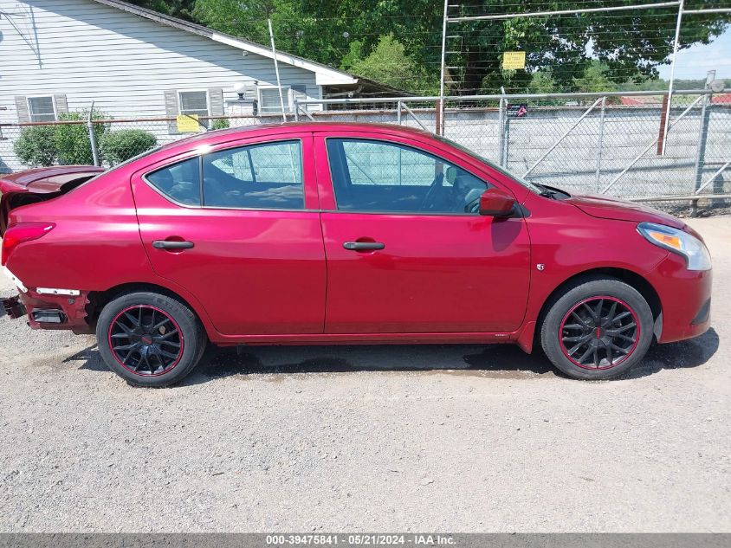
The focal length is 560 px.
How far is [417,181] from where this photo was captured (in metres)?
3.98

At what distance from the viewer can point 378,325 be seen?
3875 mm

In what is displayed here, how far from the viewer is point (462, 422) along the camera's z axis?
346cm

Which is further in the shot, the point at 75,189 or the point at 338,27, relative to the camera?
the point at 338,27

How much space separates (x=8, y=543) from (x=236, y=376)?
5.93ft

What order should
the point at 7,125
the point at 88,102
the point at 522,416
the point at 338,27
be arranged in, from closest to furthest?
the point at 522,416
the point at 7,125
the point at 88,102
the point at 338,27

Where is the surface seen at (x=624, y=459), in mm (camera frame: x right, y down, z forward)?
(1407, 1005, 3052)

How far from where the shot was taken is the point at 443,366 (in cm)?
424

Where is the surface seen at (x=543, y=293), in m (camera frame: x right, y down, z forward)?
(1.20, 0.13, 3.78)

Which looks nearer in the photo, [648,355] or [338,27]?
[648,355]

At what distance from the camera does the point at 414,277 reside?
373 cm

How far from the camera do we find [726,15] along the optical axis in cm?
1349

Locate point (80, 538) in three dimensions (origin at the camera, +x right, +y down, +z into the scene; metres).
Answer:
(-1.31, 1.22, 2.59)

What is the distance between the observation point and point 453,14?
1597 centimetres

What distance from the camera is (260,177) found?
12.9 feet

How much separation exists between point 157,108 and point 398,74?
69.1 feet

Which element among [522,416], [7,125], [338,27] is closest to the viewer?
[522,416]

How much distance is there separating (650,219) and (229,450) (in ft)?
10.3

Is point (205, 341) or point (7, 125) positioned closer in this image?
point (205, 341)

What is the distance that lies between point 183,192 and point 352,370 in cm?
176

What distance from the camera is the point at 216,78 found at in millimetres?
17950

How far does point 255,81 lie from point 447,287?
1597 centimetres

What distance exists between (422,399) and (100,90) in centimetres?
1830
